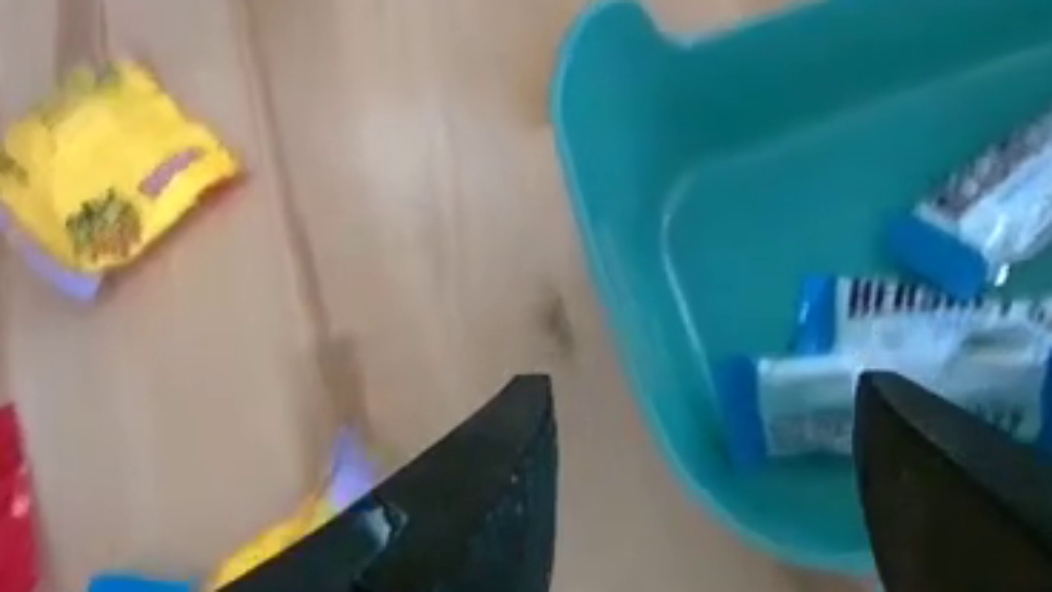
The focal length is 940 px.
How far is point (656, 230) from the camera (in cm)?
27.4
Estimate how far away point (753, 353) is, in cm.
26.3
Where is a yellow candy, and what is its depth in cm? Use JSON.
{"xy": [104, 167], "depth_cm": 29.7}
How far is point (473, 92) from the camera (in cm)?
31.4
